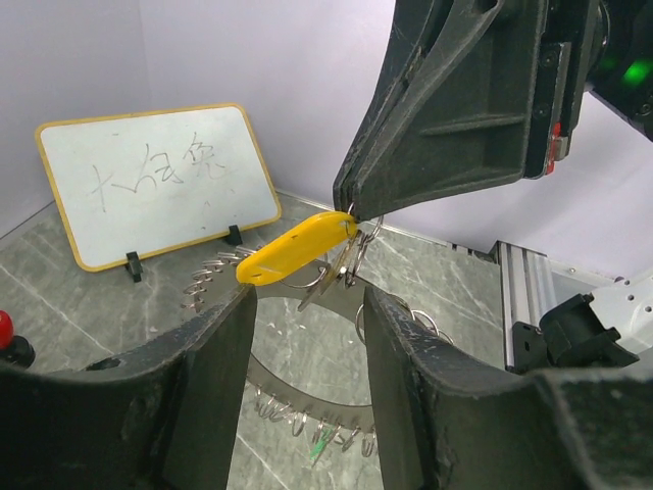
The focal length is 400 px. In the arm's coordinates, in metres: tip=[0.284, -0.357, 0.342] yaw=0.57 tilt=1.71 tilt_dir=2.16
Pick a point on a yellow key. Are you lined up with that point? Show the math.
Yellow key: at (316, 235)
Where the gripper would land if lowered vertically: (328, 297)
Gap right in the picture ≈ -0.008 m
Gap up in the picture ≈ 0.000 m
Picture right, in the arm's axes = (cos(yaw), sin(yaw)) = (cos(0.57), sin(0.57)) = (0.842, 0.540)
Picture up, in the arm's axes = (-sin(yaw), cos(yaw)) = (-0.540, 0.842)
Move = gap right × picture right + gap up × picture up = -0.008 × (0.842, 0.540) + 0.000 × (-0.540, 0.842) = (-0.007, -0.004) m
Target = tip + move = (0.284, -0.357) + (-0.007, -0.004) = (0.277, -0.361) m
Distance to move = √((-0.007)² + (-0.004)²) = 0.008 m
Lined up (within 0.02 m)? 0.008 < 0.02, so yes
